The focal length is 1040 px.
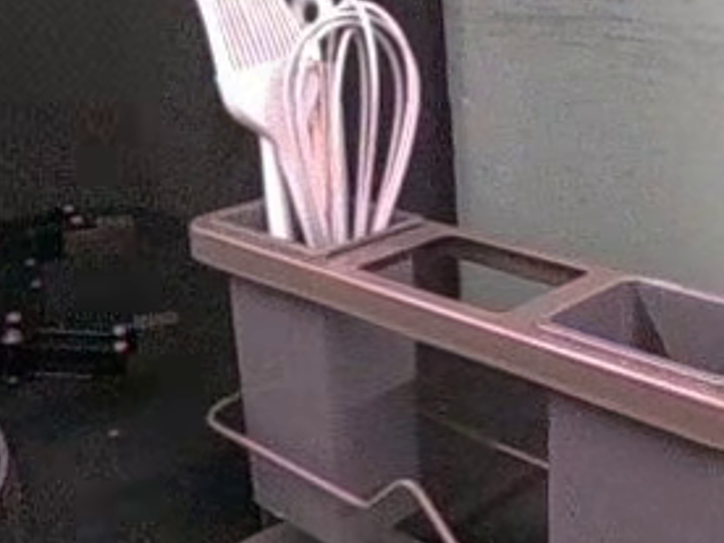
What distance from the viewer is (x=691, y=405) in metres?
0.245

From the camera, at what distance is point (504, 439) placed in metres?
0.554

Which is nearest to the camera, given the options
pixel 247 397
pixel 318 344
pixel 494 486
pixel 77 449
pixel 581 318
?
pixel 581 318

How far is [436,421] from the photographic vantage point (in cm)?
57.7

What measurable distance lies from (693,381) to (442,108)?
2.646 ft

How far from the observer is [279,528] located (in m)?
0.453

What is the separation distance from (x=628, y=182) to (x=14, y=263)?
597 mm

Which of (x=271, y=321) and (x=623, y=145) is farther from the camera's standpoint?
(x=623, y=145)

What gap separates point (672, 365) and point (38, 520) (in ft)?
1.152

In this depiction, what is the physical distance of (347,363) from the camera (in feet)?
1.214

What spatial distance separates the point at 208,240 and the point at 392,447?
0.338 ft

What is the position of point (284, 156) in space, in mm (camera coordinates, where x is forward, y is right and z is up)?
(372, -27, 41)

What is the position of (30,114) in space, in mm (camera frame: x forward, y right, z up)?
(903, -276, 133)

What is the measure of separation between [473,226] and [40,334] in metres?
0.679

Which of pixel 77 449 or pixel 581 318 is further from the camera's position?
pixel 77 449

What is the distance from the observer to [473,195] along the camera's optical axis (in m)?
1.069

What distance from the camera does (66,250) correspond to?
1.688ft

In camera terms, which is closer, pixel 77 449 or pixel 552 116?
pixel 77 449

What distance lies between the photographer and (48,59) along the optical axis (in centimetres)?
89.6

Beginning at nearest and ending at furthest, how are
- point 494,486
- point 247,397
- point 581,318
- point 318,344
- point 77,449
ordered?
point 581,318
point 318,344
point 247,397
point 494,486
point 77,449

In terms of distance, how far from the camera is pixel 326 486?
0.368 m

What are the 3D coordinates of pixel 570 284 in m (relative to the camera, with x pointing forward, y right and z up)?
(0.312, 0.064, -0.004)
